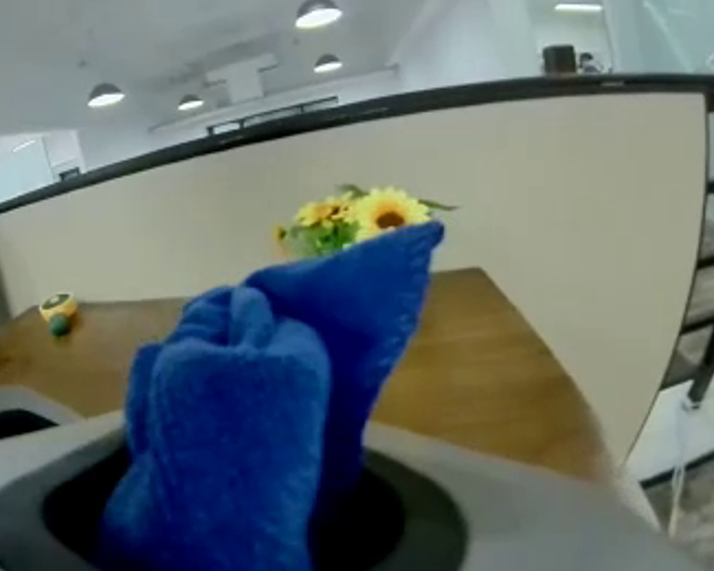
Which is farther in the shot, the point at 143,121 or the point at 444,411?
the point at 143,121

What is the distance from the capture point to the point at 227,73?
15.707 ft

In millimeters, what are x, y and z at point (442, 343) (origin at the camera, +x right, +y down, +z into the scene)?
(102, 69, 415)

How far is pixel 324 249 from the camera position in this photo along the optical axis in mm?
424

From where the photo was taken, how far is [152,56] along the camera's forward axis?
3.50m

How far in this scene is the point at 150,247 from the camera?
54.0 centimetres

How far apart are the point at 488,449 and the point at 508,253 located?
1.235 feet

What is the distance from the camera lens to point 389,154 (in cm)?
49.8

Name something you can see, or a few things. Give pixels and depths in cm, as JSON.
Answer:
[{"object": "blue cloth", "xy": [233, 451], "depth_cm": 6.2}]

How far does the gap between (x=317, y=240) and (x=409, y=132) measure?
22.2 centimetres

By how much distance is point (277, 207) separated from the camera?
523 mm

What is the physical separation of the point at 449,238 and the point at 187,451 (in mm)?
544

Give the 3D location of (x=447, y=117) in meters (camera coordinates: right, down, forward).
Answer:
(0.147, -0.244, 0.481)

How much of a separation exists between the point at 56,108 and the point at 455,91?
5.82m

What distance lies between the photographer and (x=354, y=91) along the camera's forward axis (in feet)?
19.96

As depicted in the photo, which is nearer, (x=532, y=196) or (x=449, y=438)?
(x=449, y=438)

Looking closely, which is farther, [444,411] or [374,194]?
[374,194]

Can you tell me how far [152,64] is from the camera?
3705 millimetres
